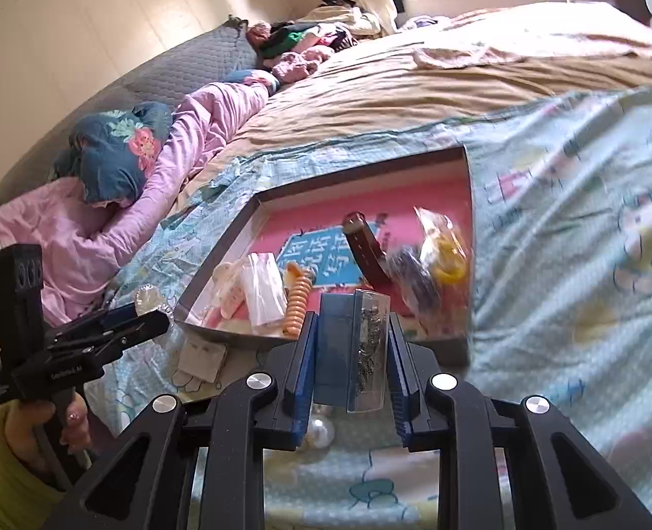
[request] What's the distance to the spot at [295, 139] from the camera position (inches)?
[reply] That's 26.2 in.
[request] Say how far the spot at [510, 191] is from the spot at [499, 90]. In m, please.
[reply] Close to 0.293 m.
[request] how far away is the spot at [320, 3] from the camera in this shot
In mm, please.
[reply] It's roughly 2049 mm from the lens.
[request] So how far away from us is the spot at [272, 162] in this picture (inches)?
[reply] It's roughly 24.6 in from the lens.
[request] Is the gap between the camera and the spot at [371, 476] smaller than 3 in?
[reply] no
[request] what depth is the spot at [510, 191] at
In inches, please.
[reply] It's 10.1 in away.
